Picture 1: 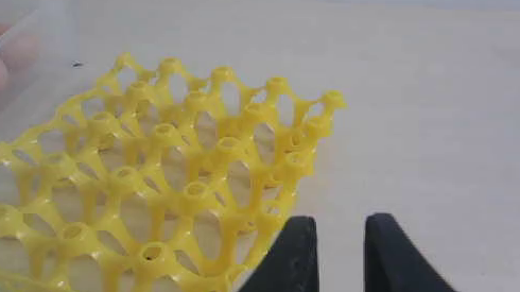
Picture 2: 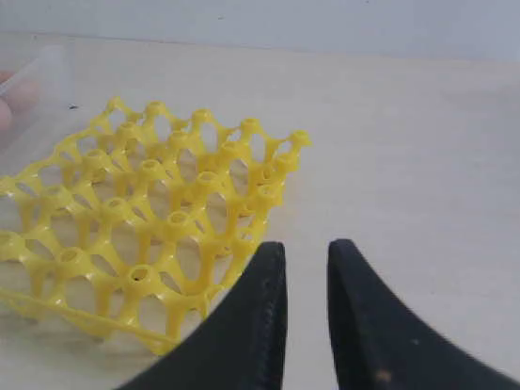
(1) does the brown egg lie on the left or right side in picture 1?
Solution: Left
